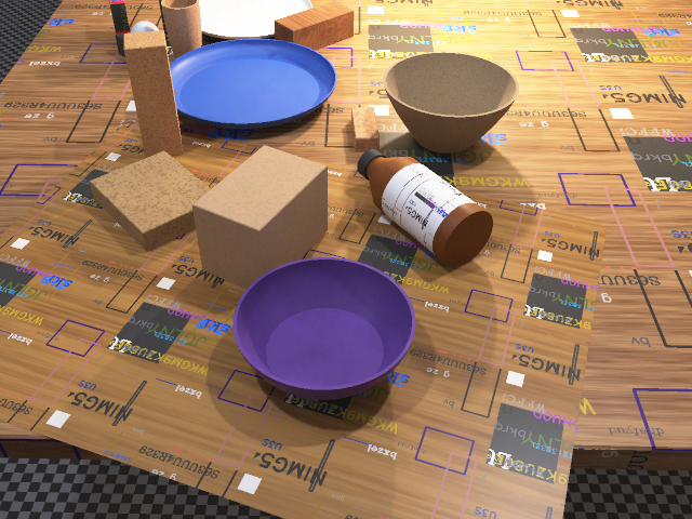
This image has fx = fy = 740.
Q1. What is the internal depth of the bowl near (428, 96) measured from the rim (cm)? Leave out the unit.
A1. 6.5

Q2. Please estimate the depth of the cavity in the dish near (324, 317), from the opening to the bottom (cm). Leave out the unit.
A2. 3.8

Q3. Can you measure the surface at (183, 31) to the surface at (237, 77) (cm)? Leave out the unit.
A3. 9.4

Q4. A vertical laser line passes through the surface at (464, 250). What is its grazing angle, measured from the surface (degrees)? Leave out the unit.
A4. 0

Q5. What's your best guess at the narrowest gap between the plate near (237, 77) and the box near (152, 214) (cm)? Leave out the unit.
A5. 7.0

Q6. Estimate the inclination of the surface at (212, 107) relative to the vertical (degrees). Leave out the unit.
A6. 90

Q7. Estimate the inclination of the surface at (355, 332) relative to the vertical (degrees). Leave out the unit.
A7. 90

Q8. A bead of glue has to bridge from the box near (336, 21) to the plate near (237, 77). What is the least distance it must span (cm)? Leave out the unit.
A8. 0.5

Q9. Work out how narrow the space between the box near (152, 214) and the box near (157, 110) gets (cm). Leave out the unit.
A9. 2.4

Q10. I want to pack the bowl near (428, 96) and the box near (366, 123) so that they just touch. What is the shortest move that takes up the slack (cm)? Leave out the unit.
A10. 2.8

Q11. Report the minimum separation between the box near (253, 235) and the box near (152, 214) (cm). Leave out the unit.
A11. 3.2

